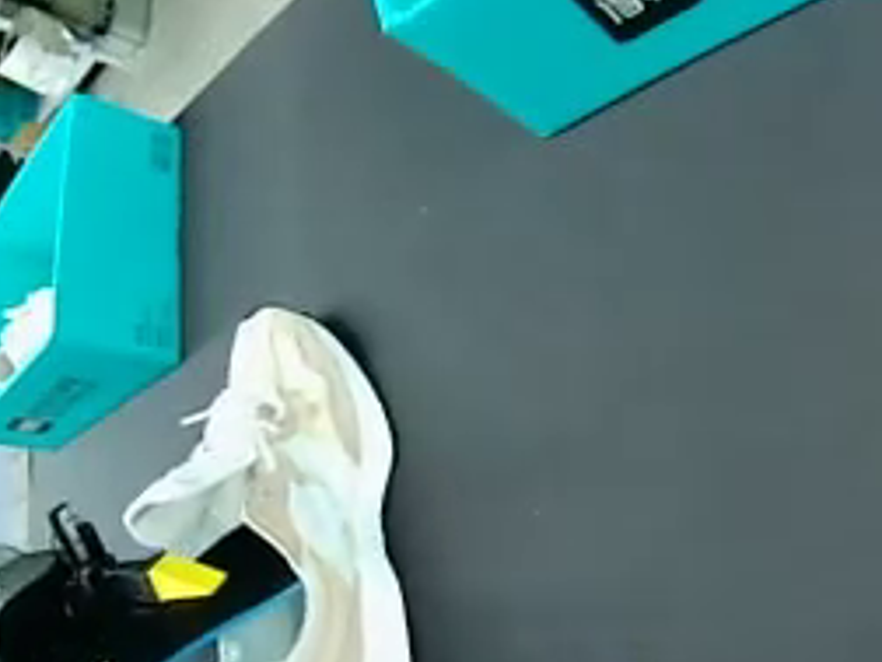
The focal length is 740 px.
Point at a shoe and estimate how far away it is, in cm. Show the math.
Pixel: (292, 464)
Edge pixels: (127, 526), (378, 505)
Size in pixels = √((378 − 127)² + (526 − 505)²) = 252 px
Actual size ≈ 16.0 cm
Distance from the camera = focal length × actual size ÷ size in pixels = 740 × 16.0 ÷ 252 = 47.0 cm
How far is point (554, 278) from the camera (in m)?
0.40
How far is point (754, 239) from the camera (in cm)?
31.4
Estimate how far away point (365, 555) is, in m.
0.46
